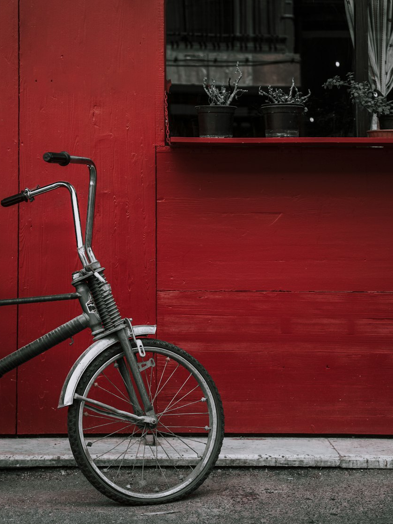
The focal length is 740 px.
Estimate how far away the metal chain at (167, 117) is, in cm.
458.2
